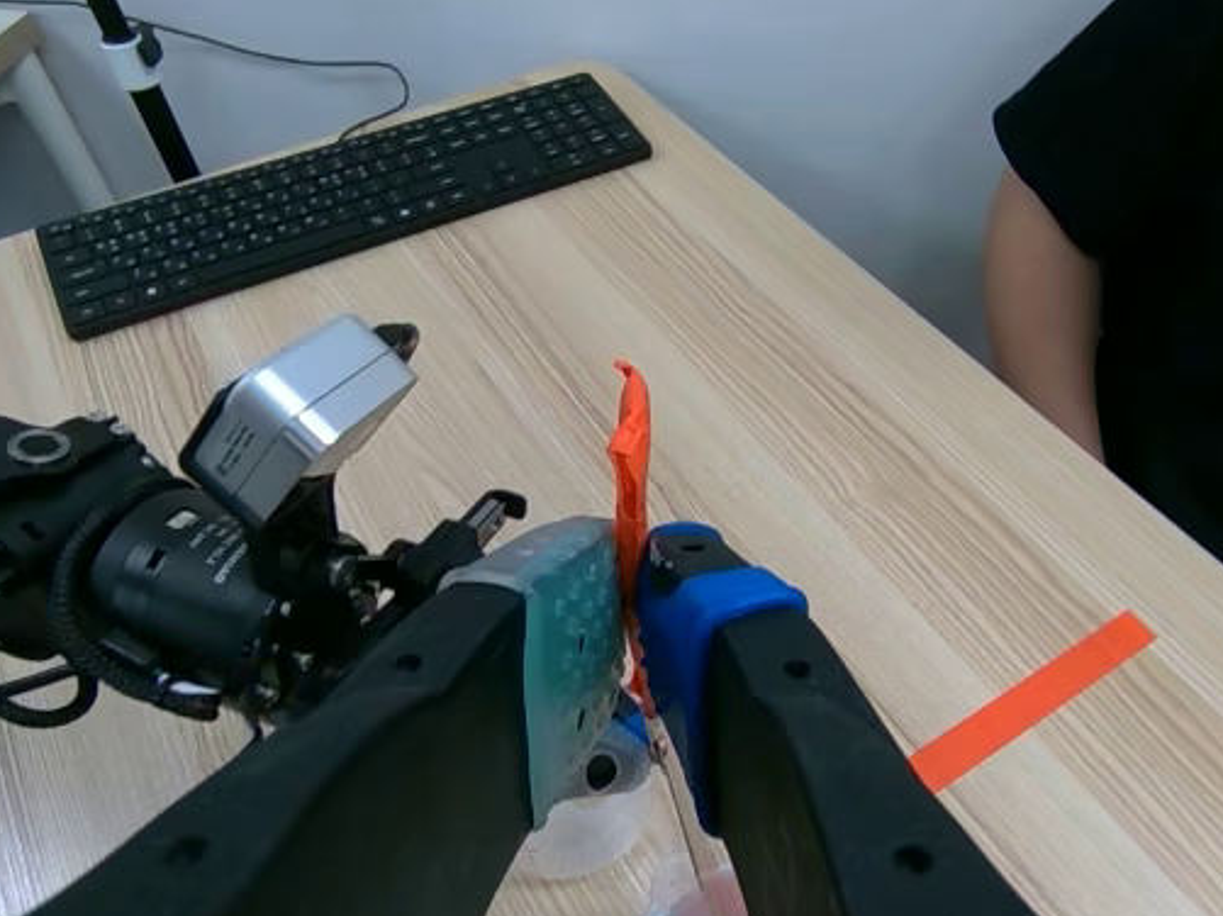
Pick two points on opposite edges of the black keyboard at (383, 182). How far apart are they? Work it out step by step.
Physical size ≈ 41.4 cm
Endpoints: (51, 286), (616, 110)
Size in pixels = √((616 - 51)² + (286 - 110)²) = 592 px
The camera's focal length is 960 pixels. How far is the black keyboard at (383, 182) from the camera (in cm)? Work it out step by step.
Distance = focal length × physical size / size in pixels = 960 × 41.4 / 592 = 67.1 cm
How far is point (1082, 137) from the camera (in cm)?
63.5
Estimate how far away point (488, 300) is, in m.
0.629
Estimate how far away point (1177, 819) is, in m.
0.421
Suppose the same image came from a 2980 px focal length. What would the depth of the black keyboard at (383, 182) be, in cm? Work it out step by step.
Distance = focal length × physical size / size in pixels = 2980 × 41.4 / 592 = 208.4 cm
